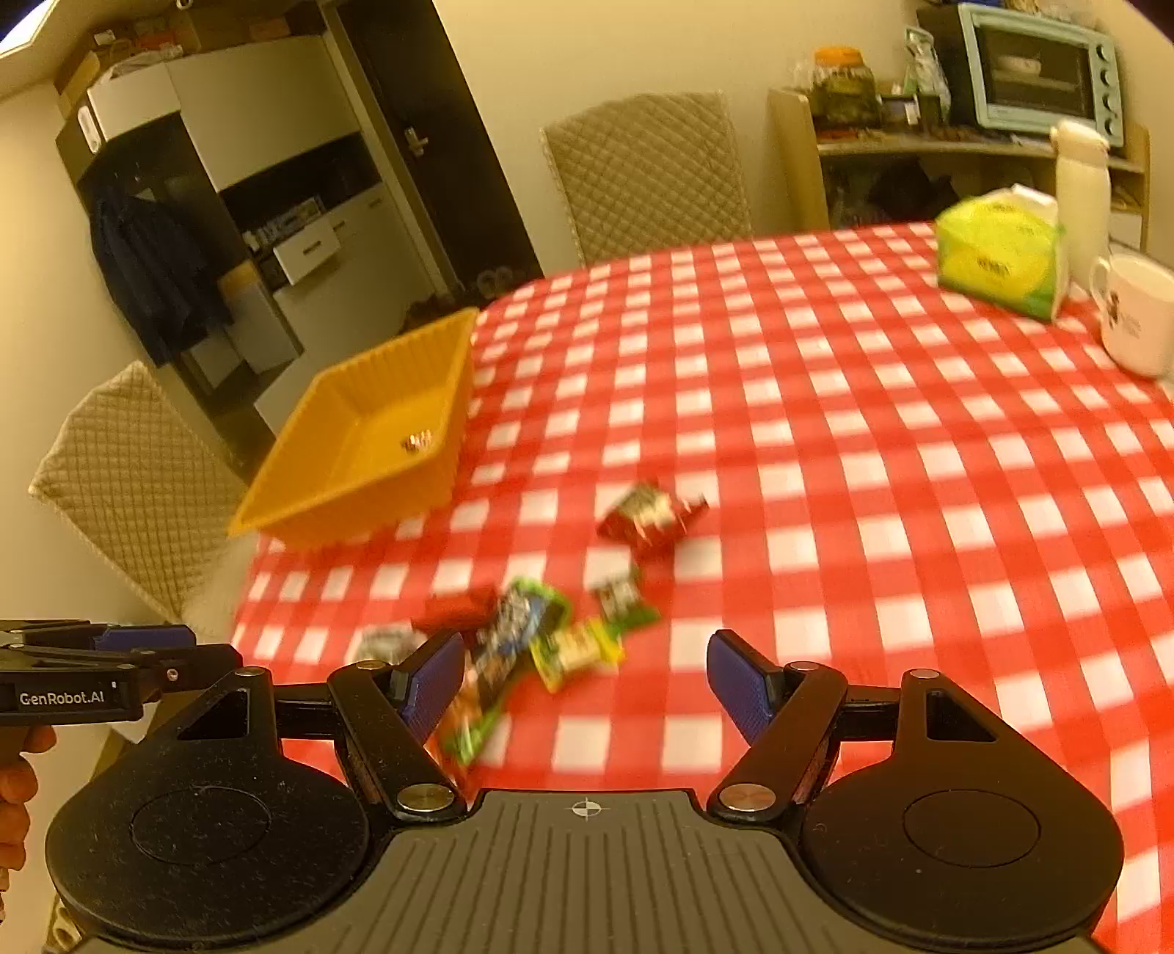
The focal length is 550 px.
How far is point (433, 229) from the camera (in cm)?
299.9
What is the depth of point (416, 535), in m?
0.416
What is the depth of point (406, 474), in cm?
38.3
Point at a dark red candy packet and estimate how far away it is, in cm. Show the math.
Position in the image: (650, 518)
Edge pixels: (626, 493), (678, 541)
Span in pixels = sqrt((678 - 626)**2 + (541 - 493)**2) = 71 px
Physical span ~ 4.3 cm
Depth = focal length * physical span / span in pixels = 550 * 4.3 / 71 = 33.3 cm
